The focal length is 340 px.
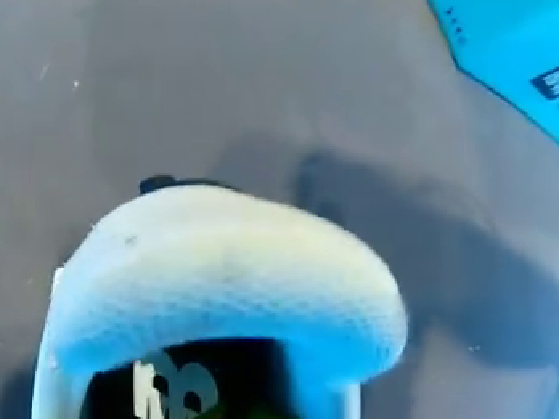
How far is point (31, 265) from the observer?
0.116m

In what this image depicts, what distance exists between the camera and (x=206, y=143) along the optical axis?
0.160 meters

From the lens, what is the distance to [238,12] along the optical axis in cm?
19.0

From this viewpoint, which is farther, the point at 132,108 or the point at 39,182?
the point at 132,108

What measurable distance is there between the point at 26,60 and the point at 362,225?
208 millimetres

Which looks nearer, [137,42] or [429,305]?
[137,42]

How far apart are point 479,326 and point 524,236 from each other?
0.117m

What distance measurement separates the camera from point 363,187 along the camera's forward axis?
7.45 inches

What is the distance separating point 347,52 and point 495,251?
7.32 inches

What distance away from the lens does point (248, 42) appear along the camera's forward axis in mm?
186

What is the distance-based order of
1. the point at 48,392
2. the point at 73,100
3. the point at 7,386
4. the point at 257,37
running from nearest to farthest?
the point at 48,392 → the point at 7,386 → the point at 73,100 → the point at 257,37

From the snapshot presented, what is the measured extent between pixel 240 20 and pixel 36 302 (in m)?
0.192

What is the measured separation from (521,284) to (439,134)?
6.06 inches

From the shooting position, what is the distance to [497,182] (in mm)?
255

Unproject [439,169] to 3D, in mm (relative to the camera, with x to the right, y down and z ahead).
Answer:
(113, -33, 222)

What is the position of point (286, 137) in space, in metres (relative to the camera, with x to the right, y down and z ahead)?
(0.004, -0.039, 0.177)

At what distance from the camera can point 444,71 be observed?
0.261 meters

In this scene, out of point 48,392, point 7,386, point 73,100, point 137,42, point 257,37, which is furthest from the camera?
point 257,37

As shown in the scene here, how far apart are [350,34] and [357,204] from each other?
13.3cm

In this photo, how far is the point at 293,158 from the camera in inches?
6.91

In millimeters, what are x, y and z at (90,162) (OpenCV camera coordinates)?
(-84, -25, 137)

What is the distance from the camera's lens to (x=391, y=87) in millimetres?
222

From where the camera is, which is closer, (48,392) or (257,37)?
(48,392)
